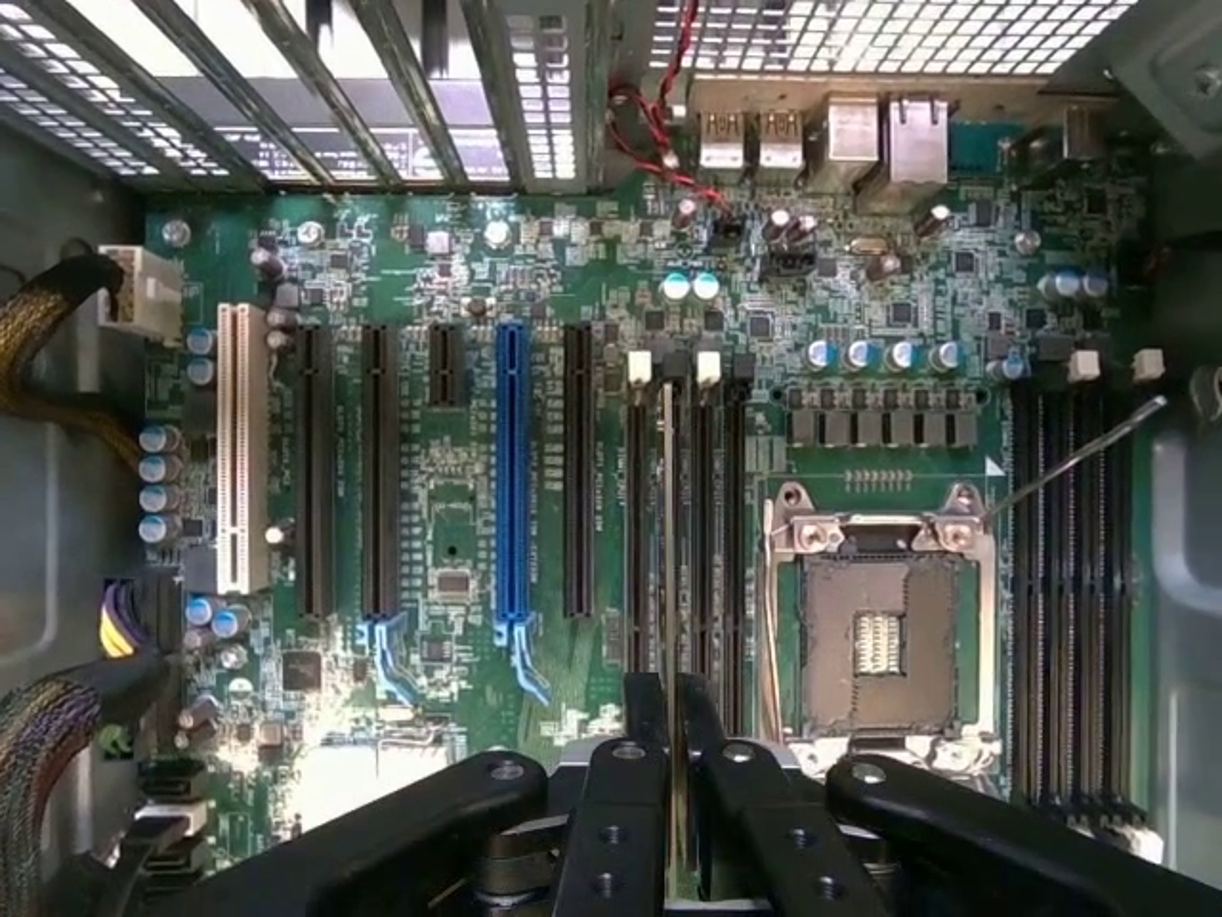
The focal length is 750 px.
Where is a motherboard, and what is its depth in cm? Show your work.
Pixel: (485, 453)
Opposite edges: (141, 526), (1130, 457)
Size in the image = √((1130 - 141)² + (526 - 457)²) = 991 px
Physical size ≈ 30.8 cm
Depth = focal length × physical size / size in the image = 750 × 30.8 / 991 = 23.3 cm
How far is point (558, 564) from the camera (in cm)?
23.8
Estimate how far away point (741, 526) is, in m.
0.237
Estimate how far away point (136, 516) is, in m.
0.234
